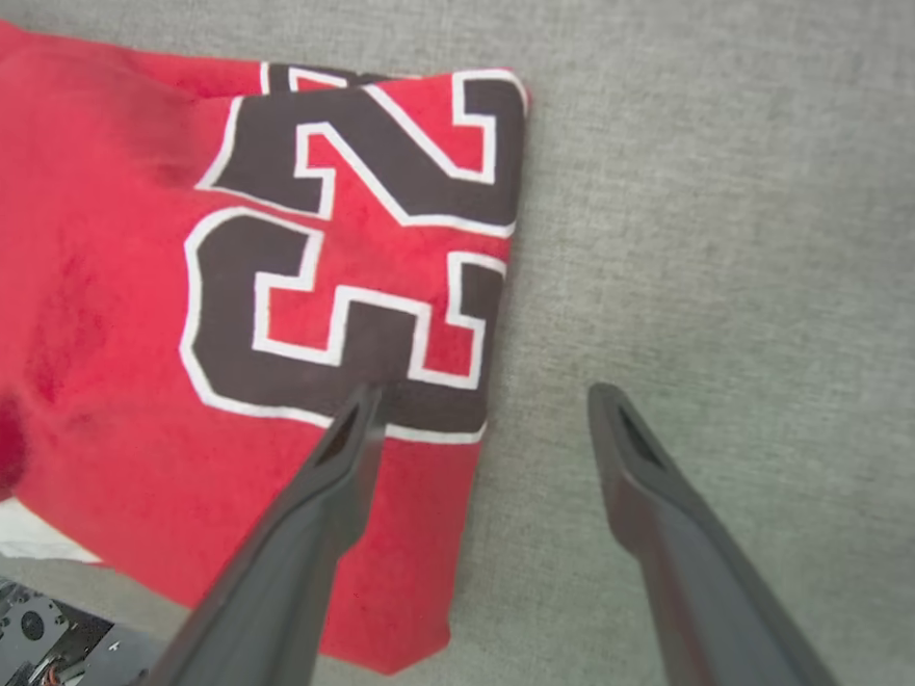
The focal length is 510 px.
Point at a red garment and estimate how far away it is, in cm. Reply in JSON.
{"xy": [136, 256], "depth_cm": 10.9}
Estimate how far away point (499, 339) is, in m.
0.137
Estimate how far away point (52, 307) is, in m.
0.113
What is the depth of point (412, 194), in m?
0.118
